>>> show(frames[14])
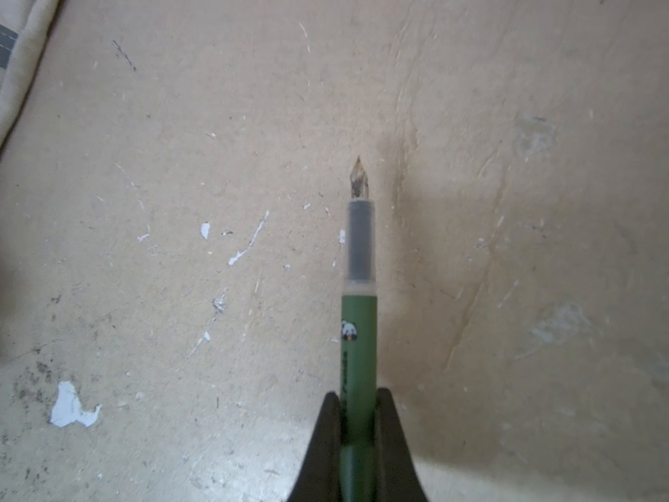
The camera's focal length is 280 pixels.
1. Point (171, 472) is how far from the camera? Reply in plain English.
0.132 meters or so.
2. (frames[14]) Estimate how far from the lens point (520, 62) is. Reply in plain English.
Approximately 0.115 meters.
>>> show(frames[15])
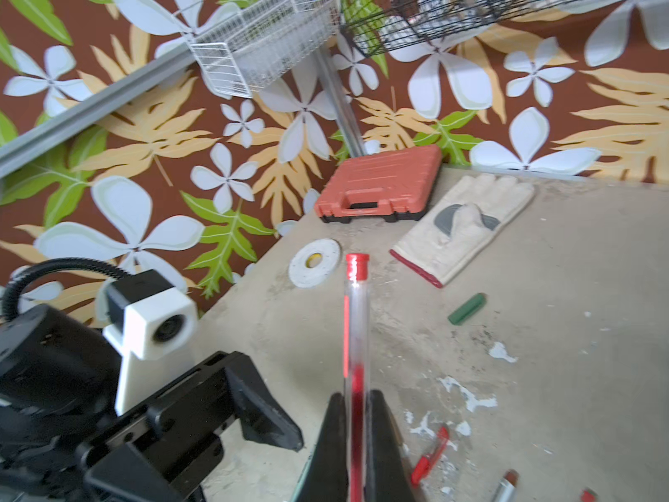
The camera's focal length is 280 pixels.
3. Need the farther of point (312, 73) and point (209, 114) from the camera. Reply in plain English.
It's point (312, 73).
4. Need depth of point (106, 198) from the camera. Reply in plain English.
Looks like 0.544 meters.
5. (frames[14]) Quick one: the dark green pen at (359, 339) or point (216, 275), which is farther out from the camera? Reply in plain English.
Probably point (216, 275).
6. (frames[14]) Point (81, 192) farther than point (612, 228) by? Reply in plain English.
Something like 0.068 meters.
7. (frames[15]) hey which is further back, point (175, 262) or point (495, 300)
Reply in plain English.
Point (175, 262) is deeper.
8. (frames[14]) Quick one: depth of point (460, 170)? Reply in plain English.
0.115 meters or so.
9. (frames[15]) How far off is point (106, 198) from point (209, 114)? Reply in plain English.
Somewhere around 0.249 meters.
